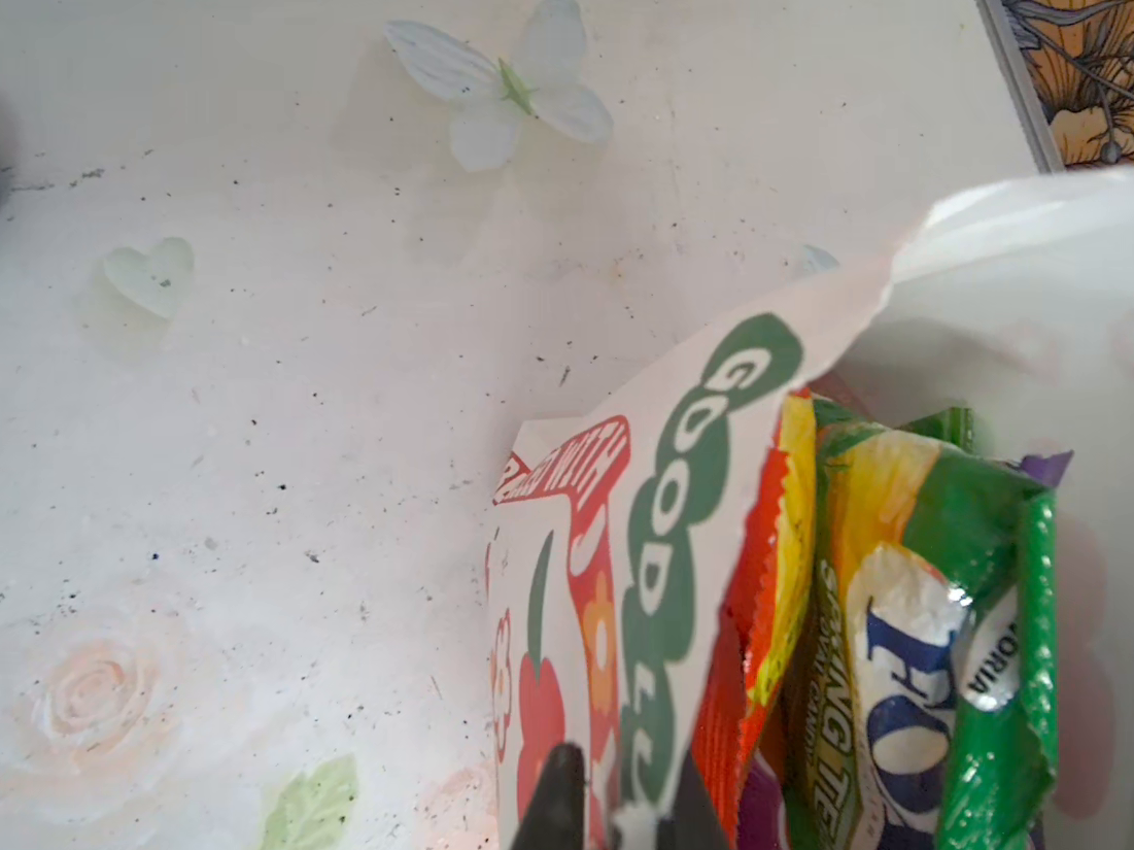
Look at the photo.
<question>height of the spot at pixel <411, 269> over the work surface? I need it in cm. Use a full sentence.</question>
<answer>Relative to the work surface, the height of the spot at pixel <411, 269> is 0.0 cm.</answer>
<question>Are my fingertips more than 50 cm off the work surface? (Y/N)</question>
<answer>N</answer>
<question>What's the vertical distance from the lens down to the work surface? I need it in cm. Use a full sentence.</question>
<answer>The camera is 32.7 cm above the work surface.</answer>
